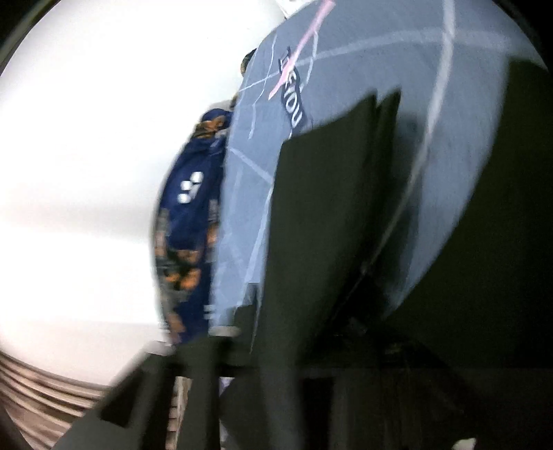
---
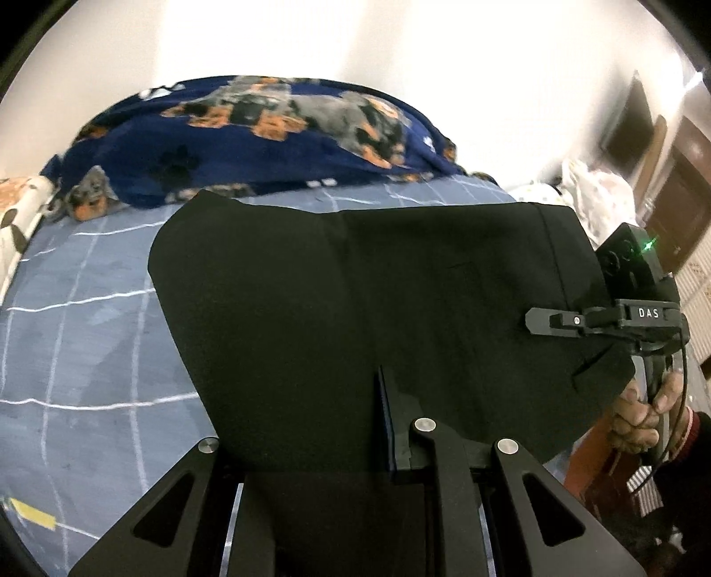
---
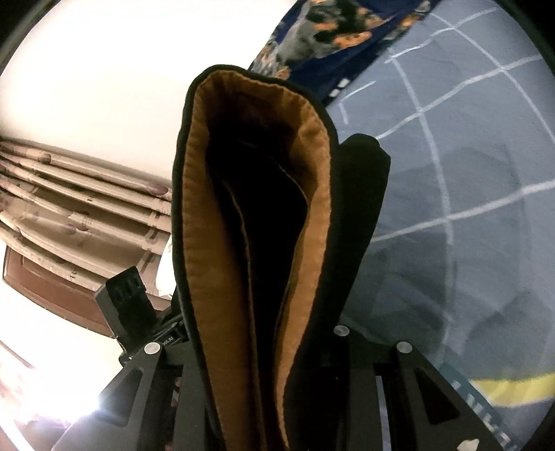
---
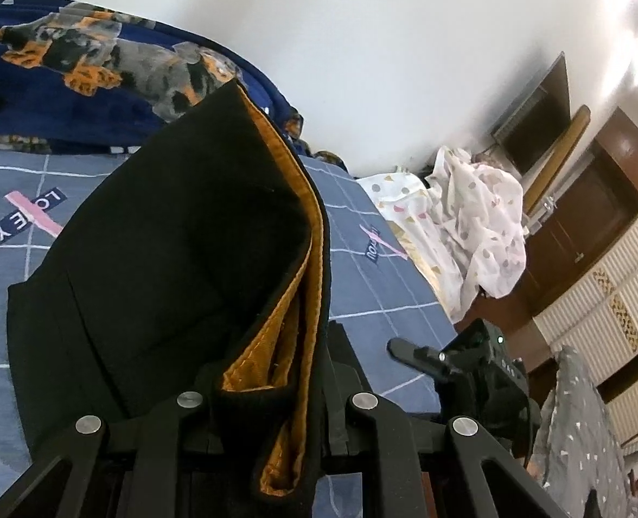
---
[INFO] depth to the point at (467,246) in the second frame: 17.5 cm.
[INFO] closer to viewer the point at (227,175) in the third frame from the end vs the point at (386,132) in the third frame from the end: The point at (227,175) in the third frame from the end.
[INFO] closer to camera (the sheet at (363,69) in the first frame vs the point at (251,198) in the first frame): The sheet at (363,69) in the first frame.
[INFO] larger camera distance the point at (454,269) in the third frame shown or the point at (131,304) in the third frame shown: The point at (131,304) in the third frame shown.
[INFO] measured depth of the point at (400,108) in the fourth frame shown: 89.9 cm.
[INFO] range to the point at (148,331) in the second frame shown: 19.9 cm.
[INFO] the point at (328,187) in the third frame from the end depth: 40.6 cm.
